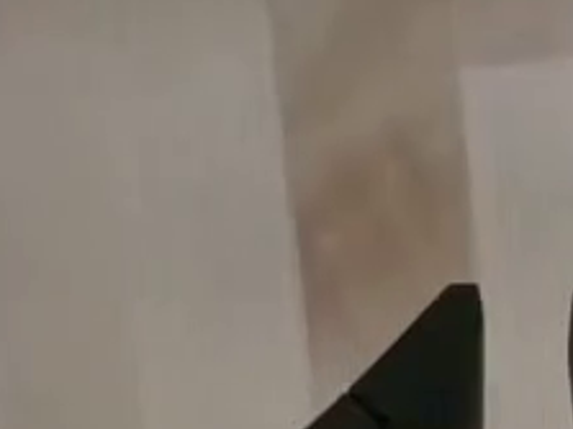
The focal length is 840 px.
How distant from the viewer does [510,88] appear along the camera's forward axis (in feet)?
0.714

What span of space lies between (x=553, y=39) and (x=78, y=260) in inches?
5.53

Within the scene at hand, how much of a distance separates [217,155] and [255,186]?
0.013 m

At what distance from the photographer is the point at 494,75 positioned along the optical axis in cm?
21.8

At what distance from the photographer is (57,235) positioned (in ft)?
0.781

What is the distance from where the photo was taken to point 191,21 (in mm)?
227

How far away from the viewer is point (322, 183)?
0.746ft

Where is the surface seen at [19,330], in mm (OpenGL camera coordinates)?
(-69, -30, -242)

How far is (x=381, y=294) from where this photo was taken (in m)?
0.228

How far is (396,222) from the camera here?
0.225 m

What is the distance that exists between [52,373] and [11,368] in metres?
0.011

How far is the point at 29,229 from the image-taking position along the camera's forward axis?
23.9 cm

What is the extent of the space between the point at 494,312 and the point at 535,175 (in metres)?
0.039

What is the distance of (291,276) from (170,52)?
67 mm

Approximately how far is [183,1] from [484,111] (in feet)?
0.277

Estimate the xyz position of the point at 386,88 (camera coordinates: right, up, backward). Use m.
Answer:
(0.027, 0.034, -0.222)

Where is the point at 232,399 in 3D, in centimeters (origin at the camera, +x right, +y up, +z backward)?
(-1.3, -5.0, -23.6)

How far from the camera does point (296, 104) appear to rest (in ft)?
0.741
